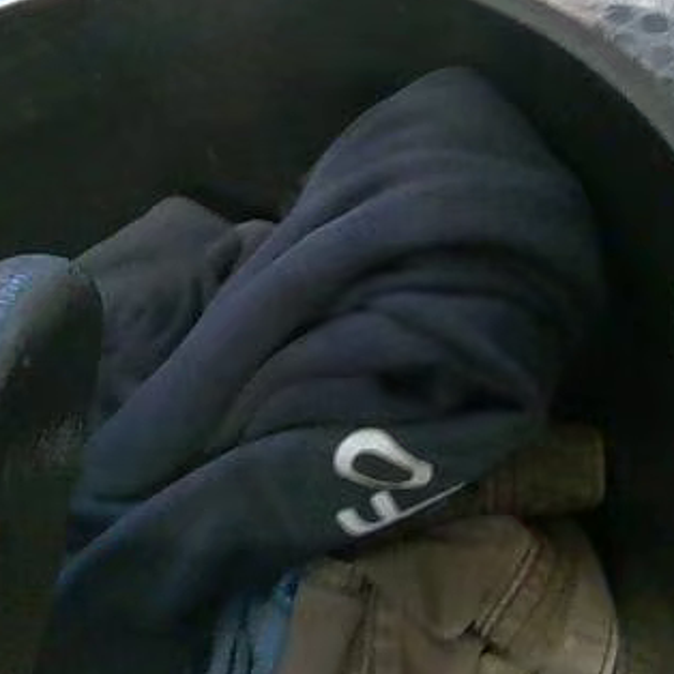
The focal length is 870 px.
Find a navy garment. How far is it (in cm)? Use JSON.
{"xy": [419, 301], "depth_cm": 23.3}
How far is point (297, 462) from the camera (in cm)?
24.4
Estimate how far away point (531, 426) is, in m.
0.239
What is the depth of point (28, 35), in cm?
27.1
